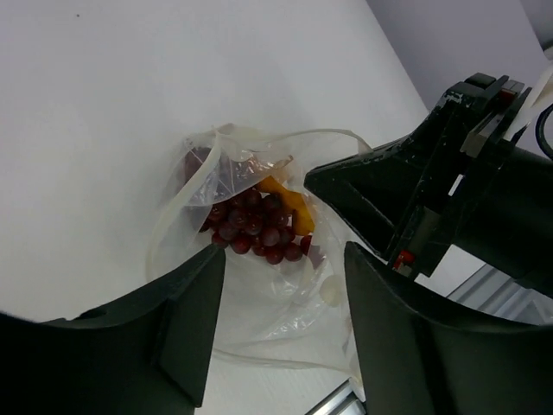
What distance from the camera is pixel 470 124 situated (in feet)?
0.459

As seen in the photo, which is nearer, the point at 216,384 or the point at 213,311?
the point at 213,311

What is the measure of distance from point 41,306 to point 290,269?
0.249 meters

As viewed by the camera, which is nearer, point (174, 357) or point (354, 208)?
point (174, 357)

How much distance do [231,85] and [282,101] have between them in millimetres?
73

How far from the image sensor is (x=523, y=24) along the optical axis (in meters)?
0.461

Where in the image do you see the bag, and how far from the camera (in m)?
[285,303], 0.389 m

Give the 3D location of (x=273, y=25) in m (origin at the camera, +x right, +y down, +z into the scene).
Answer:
(-0.011, -0.266, 0.490)

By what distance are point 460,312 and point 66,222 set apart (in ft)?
1.157

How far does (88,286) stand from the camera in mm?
318

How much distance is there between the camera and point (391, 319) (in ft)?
0.271

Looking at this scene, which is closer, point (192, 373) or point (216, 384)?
point (192, 373)

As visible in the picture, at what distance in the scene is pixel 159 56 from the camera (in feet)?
1.338

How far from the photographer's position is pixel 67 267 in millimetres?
316

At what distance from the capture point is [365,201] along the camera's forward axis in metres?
0.207

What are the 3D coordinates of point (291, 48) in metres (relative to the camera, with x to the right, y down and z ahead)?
(0.016, -0.232, 0.491)

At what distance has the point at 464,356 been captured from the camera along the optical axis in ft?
0.164

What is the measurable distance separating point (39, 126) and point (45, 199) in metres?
0.077
